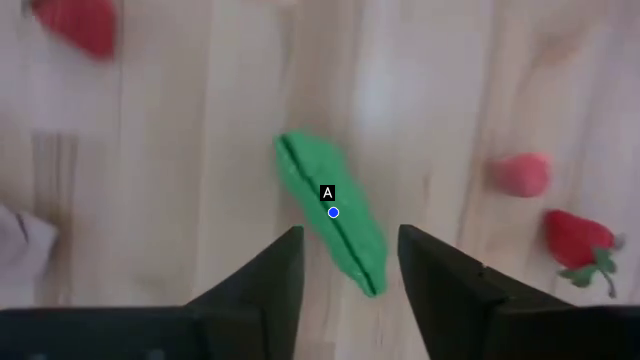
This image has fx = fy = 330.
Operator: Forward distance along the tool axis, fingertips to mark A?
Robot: 54 mm
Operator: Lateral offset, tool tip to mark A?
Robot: left: 5 mm
